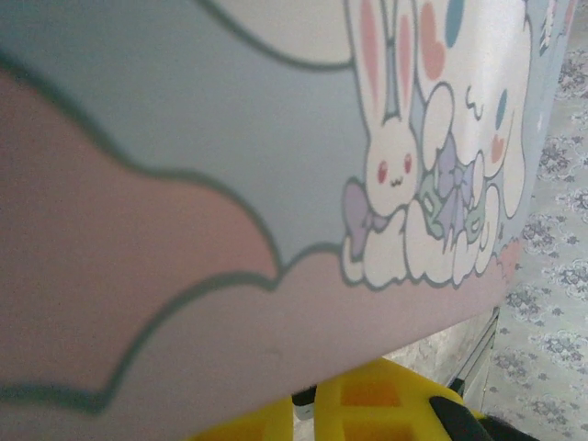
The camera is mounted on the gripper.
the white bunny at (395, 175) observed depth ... 6.0cm
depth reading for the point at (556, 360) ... 56.6cm
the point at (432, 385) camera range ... 6.5cm
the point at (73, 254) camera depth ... 3.4cm
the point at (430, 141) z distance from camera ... 6.4cm
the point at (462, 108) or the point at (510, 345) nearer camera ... the point at (462, 108)
